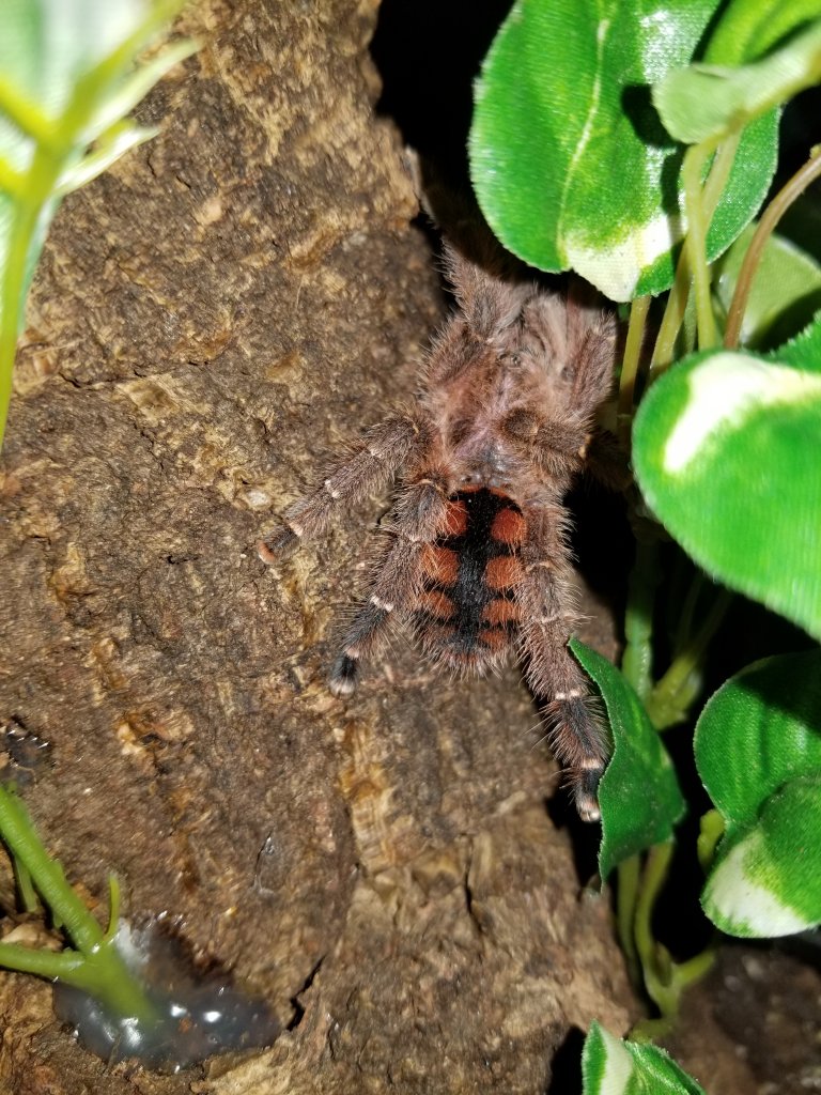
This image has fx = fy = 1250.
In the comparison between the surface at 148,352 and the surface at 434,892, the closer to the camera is the surface at 148,352.
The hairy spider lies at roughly 131 millimetres from the camera.
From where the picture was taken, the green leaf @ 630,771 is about 115 millimetres away.
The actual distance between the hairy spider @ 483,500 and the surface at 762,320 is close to 33 millimetres.
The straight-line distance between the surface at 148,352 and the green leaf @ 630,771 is 57 millimetres.
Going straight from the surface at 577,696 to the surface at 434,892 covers 24 millimetres.
